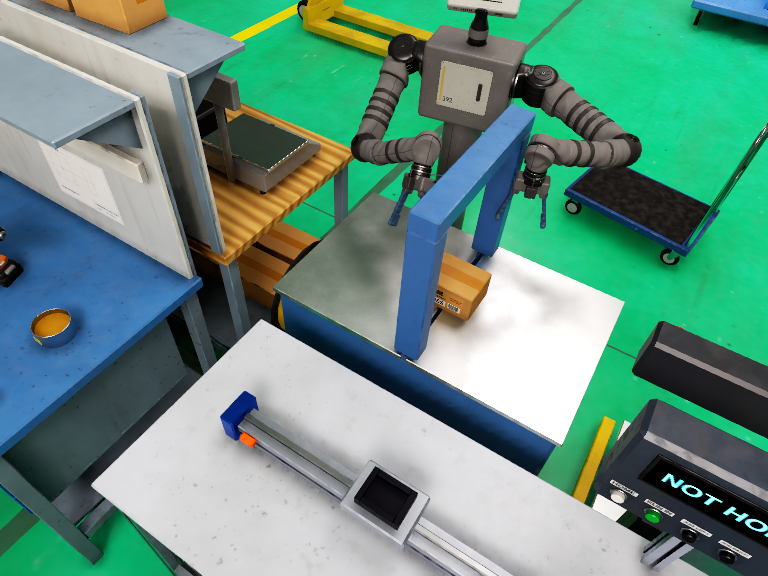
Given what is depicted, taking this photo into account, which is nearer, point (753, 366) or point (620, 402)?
point (753, 366)

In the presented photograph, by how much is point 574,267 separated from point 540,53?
260.3 cm

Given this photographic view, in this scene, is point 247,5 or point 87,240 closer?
point 87,240

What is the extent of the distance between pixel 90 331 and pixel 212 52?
829 mm

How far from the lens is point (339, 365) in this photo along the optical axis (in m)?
1.532

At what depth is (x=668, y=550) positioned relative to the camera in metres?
1.138

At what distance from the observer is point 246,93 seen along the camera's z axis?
4061 mm

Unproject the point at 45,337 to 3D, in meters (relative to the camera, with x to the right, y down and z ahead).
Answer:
(-0.897, 0.131, 1.461)

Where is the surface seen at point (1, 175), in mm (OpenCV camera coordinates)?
(-1372, -403, 1977)

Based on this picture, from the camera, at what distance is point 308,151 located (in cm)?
208.8

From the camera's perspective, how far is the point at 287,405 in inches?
56.72

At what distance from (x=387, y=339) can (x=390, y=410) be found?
26.4 centimetres

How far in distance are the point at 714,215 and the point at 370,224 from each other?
7.300 feet

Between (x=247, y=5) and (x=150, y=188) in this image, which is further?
(x=247, y=5)

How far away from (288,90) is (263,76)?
28.9cm

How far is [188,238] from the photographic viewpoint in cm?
181.4

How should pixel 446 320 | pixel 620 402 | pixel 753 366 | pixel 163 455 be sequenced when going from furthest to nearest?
pixel 620 402 > pixel 446 320 > pixel 163 455 > pixel 753 366

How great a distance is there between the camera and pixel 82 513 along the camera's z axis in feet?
5.951

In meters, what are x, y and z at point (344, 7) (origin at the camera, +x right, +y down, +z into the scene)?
(-0.357, -2.537, 4.986)

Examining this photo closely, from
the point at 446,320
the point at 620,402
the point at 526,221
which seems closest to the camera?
the point at 446,320

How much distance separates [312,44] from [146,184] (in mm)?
3652

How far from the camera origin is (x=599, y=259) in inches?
120.64

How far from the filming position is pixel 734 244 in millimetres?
3207
